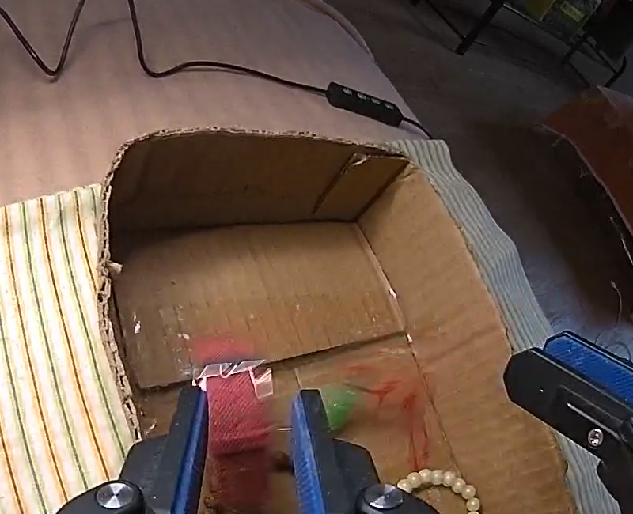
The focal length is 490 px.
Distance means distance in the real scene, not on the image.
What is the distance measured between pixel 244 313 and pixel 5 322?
0.111 m

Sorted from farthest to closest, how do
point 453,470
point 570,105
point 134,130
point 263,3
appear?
point 570,105
point 263,3
point 134,130
point 453,470

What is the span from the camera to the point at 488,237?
37.7 cm

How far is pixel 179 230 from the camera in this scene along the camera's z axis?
9.27 inches

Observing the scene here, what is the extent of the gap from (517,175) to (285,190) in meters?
1.191

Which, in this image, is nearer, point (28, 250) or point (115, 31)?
point (28, 250)

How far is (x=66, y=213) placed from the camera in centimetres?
21.7

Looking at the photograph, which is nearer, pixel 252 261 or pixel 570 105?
pixel 252 261

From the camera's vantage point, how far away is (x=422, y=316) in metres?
0.267

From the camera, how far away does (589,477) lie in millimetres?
306

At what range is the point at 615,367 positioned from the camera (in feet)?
0.474

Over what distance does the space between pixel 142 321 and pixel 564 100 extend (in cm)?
242.4

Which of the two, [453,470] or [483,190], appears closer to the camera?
[453,470]

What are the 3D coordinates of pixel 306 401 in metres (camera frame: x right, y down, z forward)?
(-0.002, 0.033, 0.110)

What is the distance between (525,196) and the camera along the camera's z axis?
1231mm

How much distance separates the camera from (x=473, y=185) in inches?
43.74

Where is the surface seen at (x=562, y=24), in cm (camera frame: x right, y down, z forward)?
(115.1, -104.4, 183.1)

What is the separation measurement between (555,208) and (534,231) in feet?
0.725

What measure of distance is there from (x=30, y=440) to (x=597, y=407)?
19.8cm

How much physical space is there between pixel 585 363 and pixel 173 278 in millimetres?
179

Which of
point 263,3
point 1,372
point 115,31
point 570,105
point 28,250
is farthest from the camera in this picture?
point 570,105

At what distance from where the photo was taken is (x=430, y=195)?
259mm

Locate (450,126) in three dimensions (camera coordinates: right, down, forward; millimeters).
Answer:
(359, -341, 1225)
